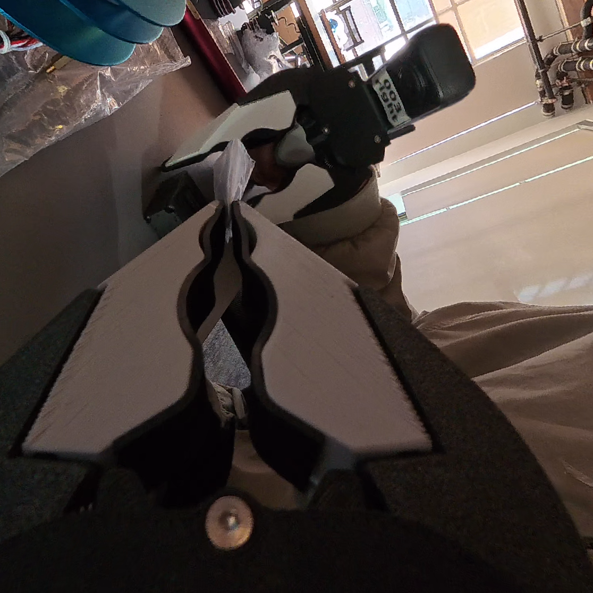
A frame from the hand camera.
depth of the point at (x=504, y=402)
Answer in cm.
Depth: 30.6 cm.

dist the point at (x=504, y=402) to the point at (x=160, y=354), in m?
~0.280 m

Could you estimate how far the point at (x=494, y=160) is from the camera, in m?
It's about 5.164 m away.

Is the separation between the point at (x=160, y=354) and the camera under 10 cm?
Yes.

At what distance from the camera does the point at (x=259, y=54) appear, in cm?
About 52.0 cm from the camera.

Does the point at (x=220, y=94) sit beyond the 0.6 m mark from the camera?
No.

